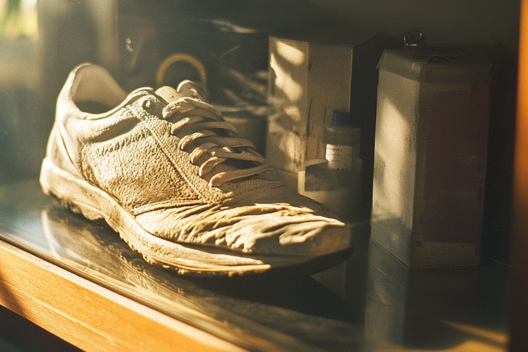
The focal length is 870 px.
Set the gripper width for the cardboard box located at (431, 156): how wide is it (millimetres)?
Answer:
The cardboard box located at (431, 156) is roughly 85 mm across.
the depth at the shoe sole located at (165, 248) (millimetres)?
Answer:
The z-distance from the camera to the shoe sole located at (165, 248) is 694 mm.
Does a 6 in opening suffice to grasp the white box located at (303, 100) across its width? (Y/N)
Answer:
Y
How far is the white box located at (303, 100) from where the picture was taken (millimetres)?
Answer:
The range from the camera to the white box located at (303, 100) is 813 mm.
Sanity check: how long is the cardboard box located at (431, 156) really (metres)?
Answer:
The true length of the cardboard box located at (431, 156), not its pixel size, is 0.170 m.
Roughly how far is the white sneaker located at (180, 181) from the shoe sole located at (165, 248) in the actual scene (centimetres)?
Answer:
The distance separating the white sneaker located at (180, 181) and the shoe sole located at (165, 248) is roughly 6.1 cm.
